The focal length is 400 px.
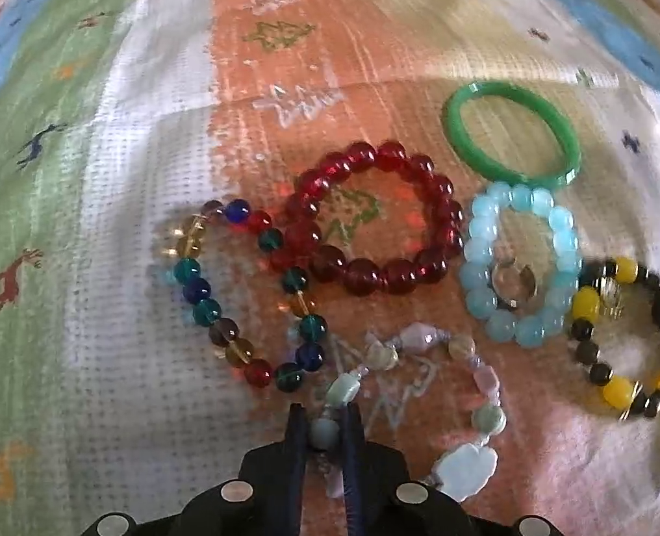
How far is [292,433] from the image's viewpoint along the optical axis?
3.81 inches

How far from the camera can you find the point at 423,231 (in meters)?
0.151

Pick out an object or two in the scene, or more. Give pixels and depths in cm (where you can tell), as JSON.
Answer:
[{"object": "pastel stone bracelet", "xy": [465, 464]}, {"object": "red bead bracelet", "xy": [373, 216]}, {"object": "patterned cloth", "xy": [55, 216], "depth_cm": 14.6}, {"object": "multicoloured bead bracelet", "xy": [245, 295]}, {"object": "light blue bead bracelet", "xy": [518, 262]}, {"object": "green bangle", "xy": [510, 135]}]

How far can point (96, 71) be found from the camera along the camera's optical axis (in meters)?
0.199

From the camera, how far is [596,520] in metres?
0.097

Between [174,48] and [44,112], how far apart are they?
8.8cm

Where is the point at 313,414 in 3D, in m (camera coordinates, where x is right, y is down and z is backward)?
(-0.005, 0.045, -0.117)

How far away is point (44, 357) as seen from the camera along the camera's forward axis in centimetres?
11.7

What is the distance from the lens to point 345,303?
13.6 cm

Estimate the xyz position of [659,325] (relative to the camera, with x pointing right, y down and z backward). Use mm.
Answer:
(151, 20, -135)

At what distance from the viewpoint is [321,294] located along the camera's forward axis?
0.449 feet

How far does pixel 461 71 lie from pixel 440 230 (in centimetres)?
11.5

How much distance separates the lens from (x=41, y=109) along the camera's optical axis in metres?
0.184

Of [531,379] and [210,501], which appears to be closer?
[210,501]

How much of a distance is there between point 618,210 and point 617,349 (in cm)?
7.5

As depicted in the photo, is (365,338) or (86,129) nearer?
(365,338)

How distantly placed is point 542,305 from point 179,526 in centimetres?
13.9

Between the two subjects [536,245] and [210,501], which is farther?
[536,245]
